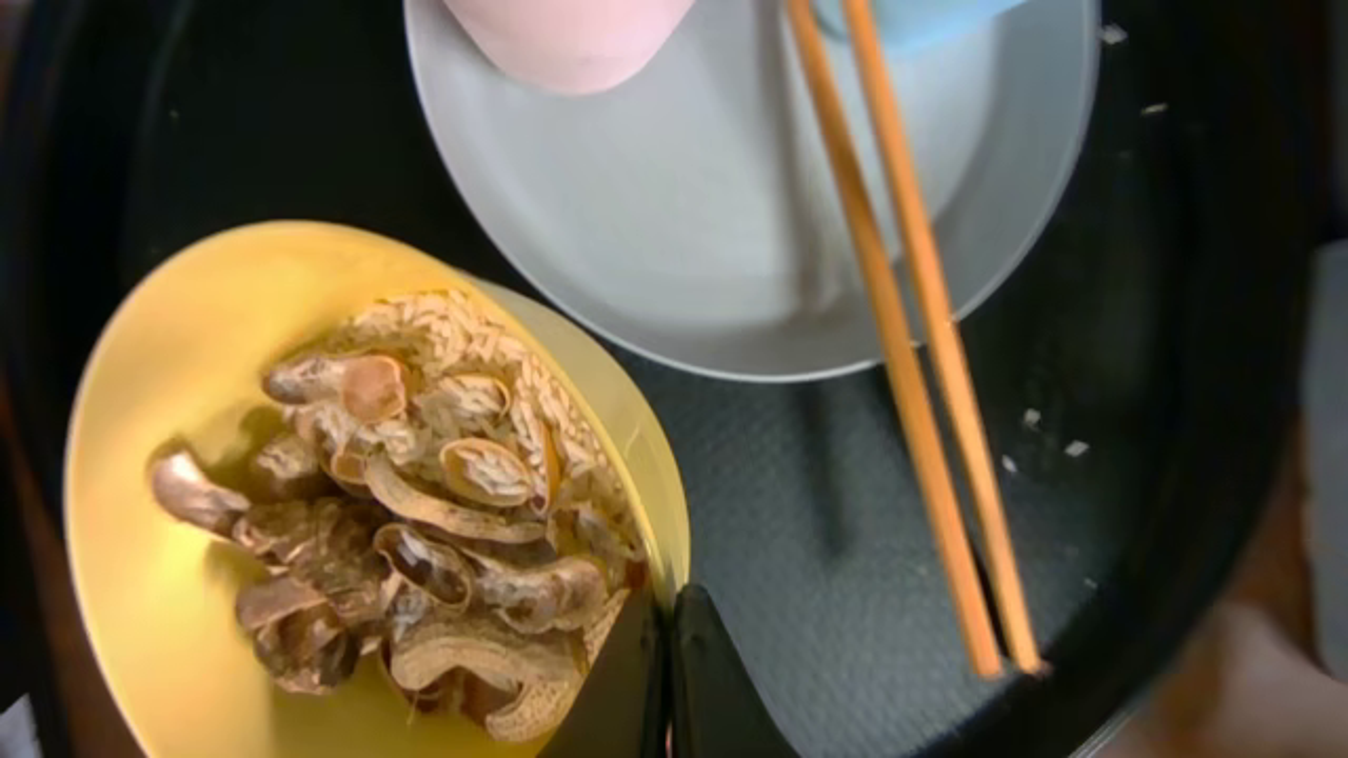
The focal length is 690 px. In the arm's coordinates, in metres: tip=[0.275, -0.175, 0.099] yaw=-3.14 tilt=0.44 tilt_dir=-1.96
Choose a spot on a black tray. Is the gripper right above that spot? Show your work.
Black tray: at (213, 114)
Going straight down, the gripper lands at: (606, 475)
Offset right in the image: about -0.103 m
Offset up in the image: about 0.096 m
Image right, in the arm's axes = (cos(yaw), sin(yaw)) = (cos(-3.14), sin(-3.14)) = (-1.000, -0.002)
Image up, in the arm's axes = (-sin(yaw), cos(yaw)) = (0.002, -1.000)
Move = offset right * image right + offset up * image up = -0.103 * (-1.000, -0.002) + 0.096 * (0.002, -1.000) = (0.103, -0.096) m
Target = tip + move = (0.275, -0.175) + (0.103, -0.096) = (0.378, -0.271) m
Length of the move = sqrt(0.103^2 + (-0.096)^2) = 0.141 m
Lined up (within 0.02 m)? 0.141 >= 0.02, so no
